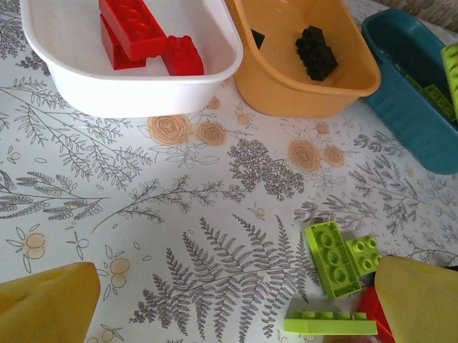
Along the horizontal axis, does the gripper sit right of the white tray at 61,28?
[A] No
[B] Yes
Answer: B
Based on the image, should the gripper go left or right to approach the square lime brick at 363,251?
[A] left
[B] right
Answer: B
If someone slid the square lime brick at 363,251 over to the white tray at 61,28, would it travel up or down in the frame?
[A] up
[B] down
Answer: A
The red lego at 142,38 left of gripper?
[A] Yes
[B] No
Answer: A
